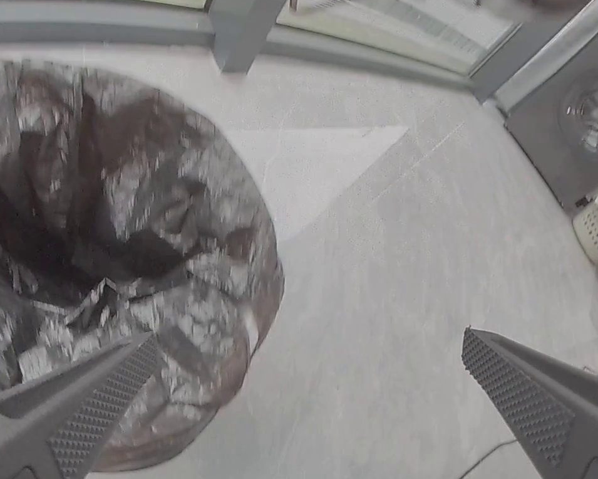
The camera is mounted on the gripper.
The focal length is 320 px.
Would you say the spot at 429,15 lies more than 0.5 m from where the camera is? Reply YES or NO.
YES

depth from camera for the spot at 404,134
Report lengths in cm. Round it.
90 cm

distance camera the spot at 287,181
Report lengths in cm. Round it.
57 cm

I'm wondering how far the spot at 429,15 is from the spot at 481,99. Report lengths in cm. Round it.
82 cm

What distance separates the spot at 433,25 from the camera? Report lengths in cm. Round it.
99 cm

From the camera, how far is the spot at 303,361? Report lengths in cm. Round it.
48 cm

